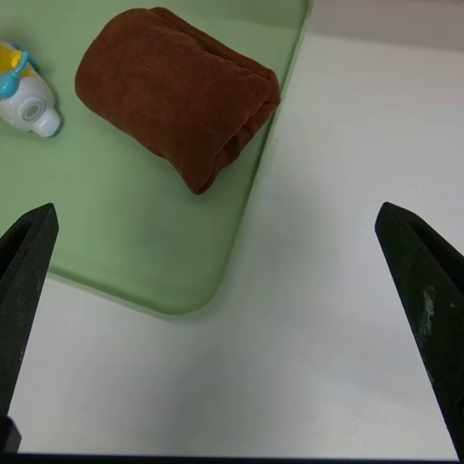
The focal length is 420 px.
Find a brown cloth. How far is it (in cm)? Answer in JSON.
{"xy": [185, 94], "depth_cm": 24.4}
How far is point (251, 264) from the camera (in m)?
0.277
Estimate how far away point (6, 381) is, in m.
0.085
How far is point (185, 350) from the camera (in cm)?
27.6
